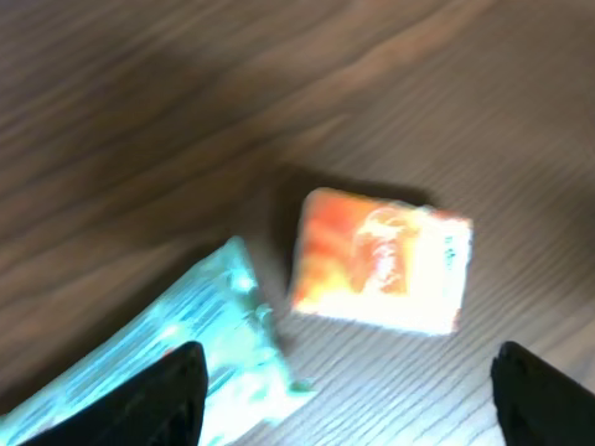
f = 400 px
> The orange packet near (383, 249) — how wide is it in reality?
Best guess: 5.2 cm.
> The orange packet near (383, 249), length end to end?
Probably 7.4 cm.
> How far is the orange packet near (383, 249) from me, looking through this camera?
It's about 16.9 cm away.
